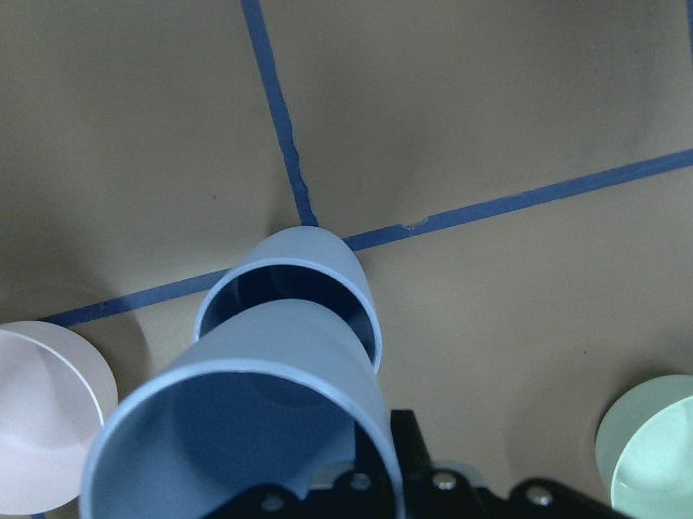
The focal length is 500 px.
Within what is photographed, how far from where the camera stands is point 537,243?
30.8 cm

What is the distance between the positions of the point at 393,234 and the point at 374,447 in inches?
7.38

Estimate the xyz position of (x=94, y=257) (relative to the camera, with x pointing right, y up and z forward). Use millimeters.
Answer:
(-155, 2, 308)

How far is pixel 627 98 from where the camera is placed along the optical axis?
28.9 cm

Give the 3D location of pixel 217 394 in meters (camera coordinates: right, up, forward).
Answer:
(-0.052, -0.053, 0.199)

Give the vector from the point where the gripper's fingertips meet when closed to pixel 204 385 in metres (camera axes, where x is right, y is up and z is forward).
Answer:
(-0.067, 0.010, 0.031)

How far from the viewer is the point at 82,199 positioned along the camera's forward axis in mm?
300

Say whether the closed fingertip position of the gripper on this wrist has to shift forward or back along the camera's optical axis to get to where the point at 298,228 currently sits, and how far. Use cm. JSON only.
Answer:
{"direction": "forward", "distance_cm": 13.6}

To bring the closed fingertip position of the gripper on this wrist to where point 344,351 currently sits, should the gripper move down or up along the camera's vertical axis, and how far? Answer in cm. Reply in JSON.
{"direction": "up", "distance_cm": 2.8}

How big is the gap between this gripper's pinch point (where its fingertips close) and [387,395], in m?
0.17

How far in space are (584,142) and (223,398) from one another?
24.5cm

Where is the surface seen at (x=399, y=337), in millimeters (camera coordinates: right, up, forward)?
(33, -49, 321)

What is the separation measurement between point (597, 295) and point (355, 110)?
0.19 meters

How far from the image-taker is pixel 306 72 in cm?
28.4

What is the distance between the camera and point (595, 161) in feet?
0.98

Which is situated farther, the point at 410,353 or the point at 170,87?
the point at 410,353

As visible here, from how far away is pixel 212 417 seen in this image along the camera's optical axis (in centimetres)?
19.2

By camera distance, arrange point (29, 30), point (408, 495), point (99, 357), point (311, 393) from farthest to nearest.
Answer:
point (99, 357) → point (29, 30) → point (311, 393) → point (408, 495)

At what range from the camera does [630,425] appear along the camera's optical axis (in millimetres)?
303

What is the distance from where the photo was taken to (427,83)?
0.29m

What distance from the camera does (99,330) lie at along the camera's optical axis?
0.32m

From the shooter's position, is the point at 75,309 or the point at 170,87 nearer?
the point at 170,87

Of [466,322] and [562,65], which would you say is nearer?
[562,65]

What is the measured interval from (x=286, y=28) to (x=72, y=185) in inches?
6.13

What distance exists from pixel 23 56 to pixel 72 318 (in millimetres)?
156

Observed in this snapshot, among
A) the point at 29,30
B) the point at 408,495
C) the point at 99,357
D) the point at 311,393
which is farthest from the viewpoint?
the point at 99,357

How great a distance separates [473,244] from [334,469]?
0.21 metres
